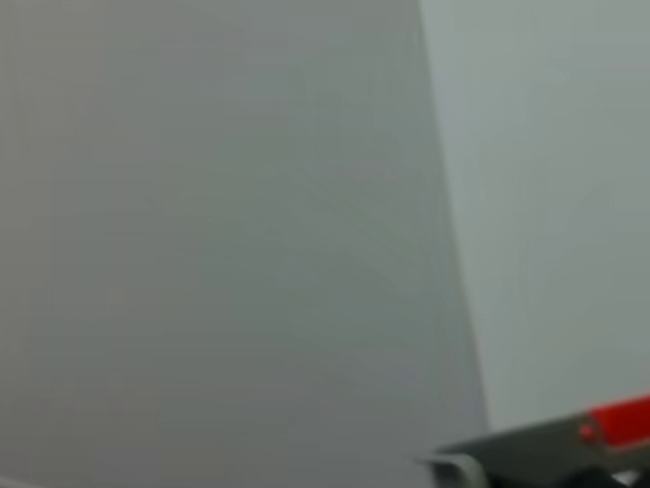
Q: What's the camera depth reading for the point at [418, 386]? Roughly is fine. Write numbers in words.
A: Ninety-one centimetres
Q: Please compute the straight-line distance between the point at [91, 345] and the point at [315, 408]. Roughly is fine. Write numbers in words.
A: Sixteen centimetres
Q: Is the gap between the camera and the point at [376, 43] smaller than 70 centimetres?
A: No
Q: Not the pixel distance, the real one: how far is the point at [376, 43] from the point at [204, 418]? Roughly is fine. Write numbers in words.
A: Thirty-one centimetres
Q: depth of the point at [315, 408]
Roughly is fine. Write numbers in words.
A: Eighty-seven centimetres
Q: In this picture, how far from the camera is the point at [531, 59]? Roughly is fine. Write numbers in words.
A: Eighty-four centimetres
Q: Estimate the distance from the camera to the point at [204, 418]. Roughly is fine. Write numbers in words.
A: Eighty-four centimetres
